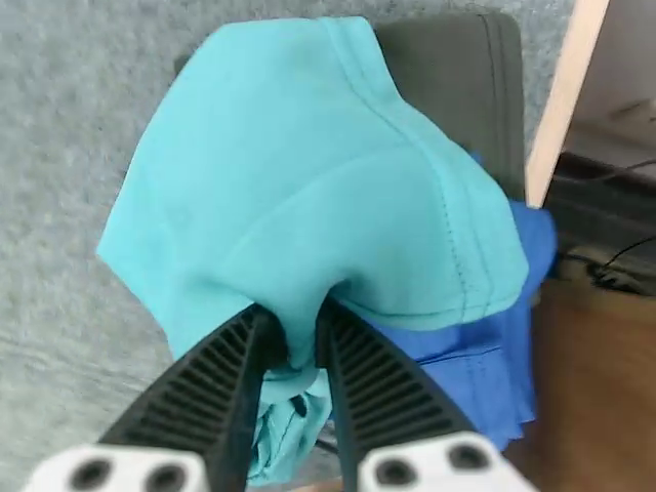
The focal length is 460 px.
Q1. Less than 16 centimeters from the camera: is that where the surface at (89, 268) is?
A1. No

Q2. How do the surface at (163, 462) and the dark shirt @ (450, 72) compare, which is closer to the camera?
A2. The surface at (163, 462)

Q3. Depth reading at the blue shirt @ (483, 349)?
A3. 21.6 centimeters

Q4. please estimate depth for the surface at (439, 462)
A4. 7.5 centimeters

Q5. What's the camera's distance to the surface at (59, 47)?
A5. 26.2 centimeters

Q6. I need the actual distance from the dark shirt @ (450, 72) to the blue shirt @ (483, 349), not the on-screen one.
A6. 13.6 centimeters

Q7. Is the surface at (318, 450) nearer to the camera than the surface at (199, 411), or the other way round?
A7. The surface at (199, 411)

